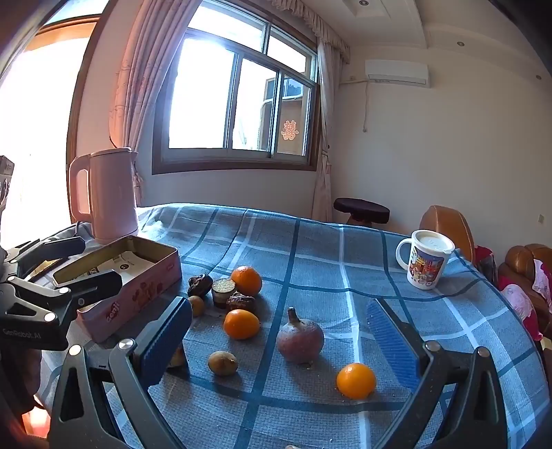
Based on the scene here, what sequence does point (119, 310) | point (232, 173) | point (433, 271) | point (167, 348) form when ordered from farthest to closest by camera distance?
1. point (232, 173)
2. point (433, 271)
3. point (119, 310)
4. point (167, 348)

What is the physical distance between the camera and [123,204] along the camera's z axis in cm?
41.3

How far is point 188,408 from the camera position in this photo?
0.431 ft

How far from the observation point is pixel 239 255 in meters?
0.411

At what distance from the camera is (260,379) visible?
178 mm

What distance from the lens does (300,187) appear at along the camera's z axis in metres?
2.290

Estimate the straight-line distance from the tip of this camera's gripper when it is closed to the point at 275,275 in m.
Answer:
0.243

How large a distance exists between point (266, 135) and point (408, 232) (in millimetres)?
1886

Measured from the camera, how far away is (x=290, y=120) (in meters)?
2.026

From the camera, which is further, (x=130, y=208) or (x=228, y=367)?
(x=130, y=208)

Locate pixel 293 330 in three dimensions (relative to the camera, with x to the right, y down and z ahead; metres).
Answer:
(0.015, 0.092, 0.196)

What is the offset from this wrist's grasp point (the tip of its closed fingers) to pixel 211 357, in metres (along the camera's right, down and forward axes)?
(-0.066, 0.079, 0.045)

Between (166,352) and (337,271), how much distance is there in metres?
0.368

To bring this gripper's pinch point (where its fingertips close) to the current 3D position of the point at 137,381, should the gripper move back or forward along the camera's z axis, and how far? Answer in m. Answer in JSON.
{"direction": "back", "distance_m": 0.085}

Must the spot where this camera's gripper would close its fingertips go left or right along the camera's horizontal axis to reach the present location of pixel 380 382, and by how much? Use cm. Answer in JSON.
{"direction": "right", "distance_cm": 10.9}

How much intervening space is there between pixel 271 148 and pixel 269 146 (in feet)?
0.107

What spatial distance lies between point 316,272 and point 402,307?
0.564 feet

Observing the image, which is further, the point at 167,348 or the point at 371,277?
the point at 371,277

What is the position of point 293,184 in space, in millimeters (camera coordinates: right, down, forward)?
(157, -554, 2169)

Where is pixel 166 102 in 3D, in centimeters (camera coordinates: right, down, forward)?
(-67.7, -81.9, 95.0)

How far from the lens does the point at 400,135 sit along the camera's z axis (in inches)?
75.60

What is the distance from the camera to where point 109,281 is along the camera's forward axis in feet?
0.349

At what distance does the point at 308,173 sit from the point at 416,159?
1282 millimetres

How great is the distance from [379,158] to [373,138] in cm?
25.7

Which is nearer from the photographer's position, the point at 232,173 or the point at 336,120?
the point at 232,173

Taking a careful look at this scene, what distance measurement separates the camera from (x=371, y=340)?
0.230 metres

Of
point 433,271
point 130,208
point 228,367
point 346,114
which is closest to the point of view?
point 228,367
